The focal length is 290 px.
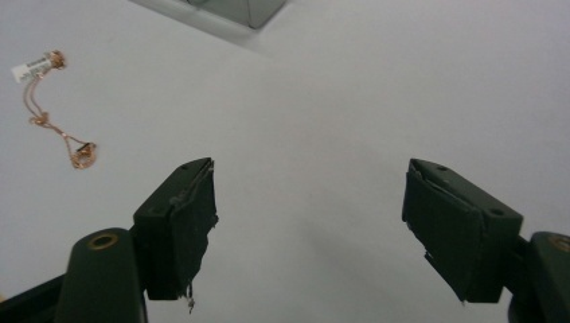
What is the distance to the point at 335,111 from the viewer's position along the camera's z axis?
0.190m

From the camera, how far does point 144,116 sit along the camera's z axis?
192mm

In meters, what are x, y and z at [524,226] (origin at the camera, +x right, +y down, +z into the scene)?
(0.125, 0.034, 0.151)

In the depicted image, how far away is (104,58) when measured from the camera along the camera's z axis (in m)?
0.220

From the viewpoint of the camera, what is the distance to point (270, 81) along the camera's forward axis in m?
0.204

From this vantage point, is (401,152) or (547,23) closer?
(401,152)

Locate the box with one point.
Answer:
(239, 11)

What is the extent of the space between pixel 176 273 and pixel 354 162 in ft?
0.412

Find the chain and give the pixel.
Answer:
[41,119]

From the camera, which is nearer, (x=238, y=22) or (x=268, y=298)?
(x=268, y=298)

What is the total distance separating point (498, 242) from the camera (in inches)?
2.58

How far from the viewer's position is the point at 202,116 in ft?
0.626

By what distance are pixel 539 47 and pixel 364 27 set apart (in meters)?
0.126

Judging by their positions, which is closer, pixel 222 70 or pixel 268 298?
pixel 268 298

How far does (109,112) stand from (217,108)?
0.073m

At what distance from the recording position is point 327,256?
0.148m

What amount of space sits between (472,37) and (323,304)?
221 millimetres

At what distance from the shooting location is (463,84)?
19.8cm

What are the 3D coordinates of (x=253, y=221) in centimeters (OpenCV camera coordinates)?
(-1.7, 3.2, 15.7)
